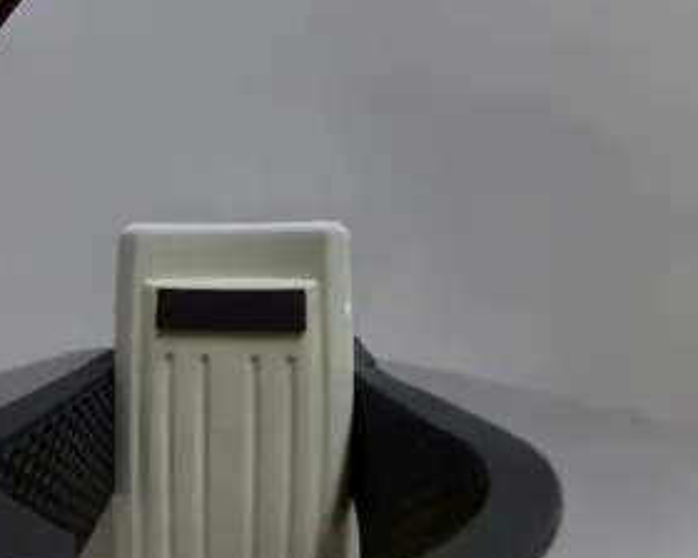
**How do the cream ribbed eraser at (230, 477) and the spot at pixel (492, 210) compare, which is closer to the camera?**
The cream ribbed eraser at (230, 477).

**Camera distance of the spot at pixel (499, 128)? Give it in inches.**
4.8 inches.

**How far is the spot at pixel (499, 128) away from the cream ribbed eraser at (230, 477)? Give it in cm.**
12.5 centimetres.

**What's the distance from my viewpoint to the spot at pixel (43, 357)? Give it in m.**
0.099 metres.

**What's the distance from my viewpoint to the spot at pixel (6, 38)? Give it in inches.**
3.6 inches.

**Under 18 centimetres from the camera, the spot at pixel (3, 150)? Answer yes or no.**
Yes.

